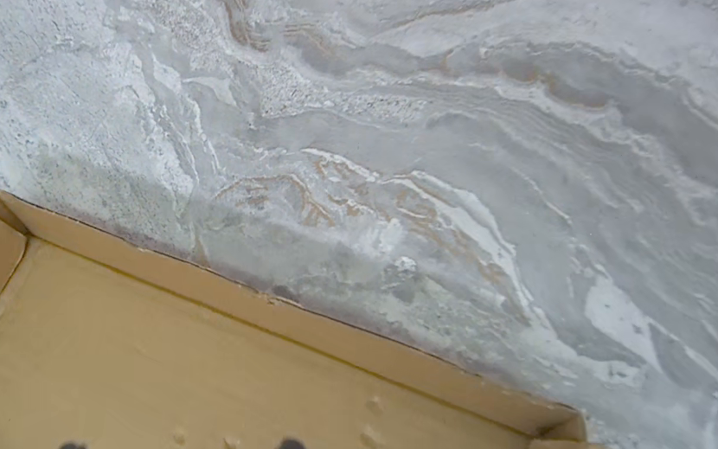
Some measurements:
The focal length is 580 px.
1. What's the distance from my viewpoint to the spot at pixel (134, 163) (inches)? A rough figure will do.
Approximately 13 in.
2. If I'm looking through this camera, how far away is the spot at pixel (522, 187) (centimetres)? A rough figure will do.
Approximately 32 cm.
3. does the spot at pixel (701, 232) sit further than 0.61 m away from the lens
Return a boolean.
False
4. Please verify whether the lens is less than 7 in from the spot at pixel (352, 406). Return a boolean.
False
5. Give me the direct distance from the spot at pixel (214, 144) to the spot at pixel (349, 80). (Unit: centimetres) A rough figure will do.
Approximately 8 cm.
